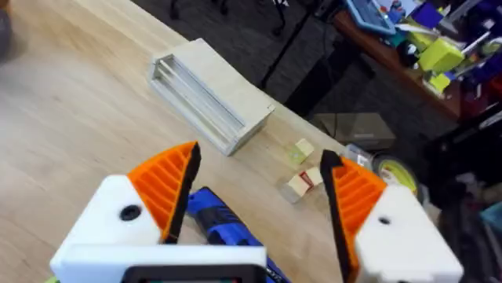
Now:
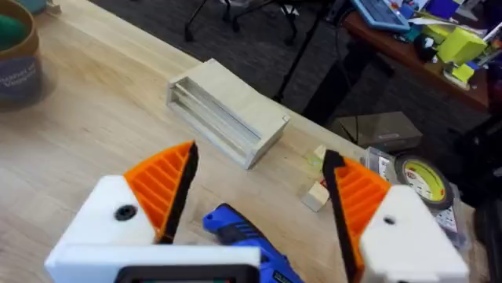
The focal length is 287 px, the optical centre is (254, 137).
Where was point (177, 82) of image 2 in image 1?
[162, 59]
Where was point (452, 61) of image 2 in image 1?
[431, 70]
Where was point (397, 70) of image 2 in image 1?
[377, 72]
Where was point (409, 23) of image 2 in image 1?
[395, 28]
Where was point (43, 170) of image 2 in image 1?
[6, 138]
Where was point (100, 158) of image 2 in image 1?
[72, 130]
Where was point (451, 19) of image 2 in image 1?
[434, 29]
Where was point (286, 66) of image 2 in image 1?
[272, 56]
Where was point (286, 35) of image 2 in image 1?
[274, 25]
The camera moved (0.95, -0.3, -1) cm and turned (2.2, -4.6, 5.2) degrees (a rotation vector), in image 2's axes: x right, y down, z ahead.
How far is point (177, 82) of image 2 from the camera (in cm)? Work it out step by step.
Match in image 1: (162, 59)
Lens distortion: small
Without the rotation = (162, 59) rotated by (-2.2, 4.6, -5.2) degrees = (182, 80)
Parallax in x = 182 - 177 = 5 px, too small to triangulate
Estimated depth: about 46.6 cm
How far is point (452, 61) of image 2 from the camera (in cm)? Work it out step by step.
Match in image 1: (431, 70)
Lens distortion: small
Without the rotation = (431, 70) rotated by (-2.2, 4.6, -5.2) degrees = (456, 61)
Parallax in x = 456 - 452 = 4 px, too small to triangulate
Estimated depth: about 123.4 cm
